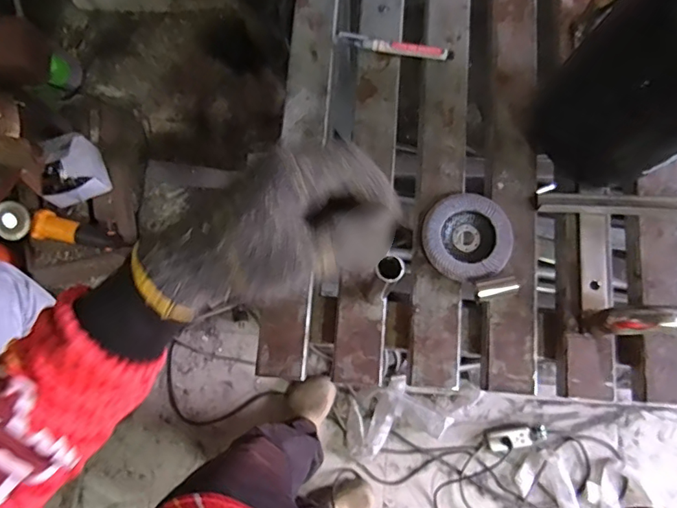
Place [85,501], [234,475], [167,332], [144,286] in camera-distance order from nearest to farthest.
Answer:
[144,286] → [167,332] → [234,475] → [85,501]

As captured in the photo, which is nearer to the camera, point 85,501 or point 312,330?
point 312,330

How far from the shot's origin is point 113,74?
141.7 cm

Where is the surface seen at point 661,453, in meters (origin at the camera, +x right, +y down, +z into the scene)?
(0.800, 0.496, 1.225)

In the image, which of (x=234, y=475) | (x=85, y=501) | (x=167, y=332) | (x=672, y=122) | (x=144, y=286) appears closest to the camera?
(x=144, y=286)

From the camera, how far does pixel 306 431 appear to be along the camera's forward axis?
1.149 metres

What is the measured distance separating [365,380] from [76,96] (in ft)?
4.159

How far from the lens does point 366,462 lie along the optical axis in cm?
119.9

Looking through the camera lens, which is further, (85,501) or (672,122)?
(85,501)

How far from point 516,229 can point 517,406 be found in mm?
883

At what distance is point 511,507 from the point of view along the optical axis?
1199mm

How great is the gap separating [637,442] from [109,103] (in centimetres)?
162.2

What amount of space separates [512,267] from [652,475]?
106.3cm

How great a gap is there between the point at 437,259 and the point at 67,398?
33.7 centimetres

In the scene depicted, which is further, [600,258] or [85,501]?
[85,501]

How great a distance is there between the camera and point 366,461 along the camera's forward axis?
3.932 ft

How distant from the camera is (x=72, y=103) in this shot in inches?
51.41

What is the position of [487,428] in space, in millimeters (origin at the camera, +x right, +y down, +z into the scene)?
(374, 438, 1239)

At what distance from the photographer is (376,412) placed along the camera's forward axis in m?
1.217

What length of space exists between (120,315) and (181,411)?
1053 millimetres

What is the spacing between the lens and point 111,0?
54.91 inches

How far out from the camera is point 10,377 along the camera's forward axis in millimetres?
281

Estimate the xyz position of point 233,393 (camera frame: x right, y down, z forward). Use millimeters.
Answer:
(-268, 356, 1259)
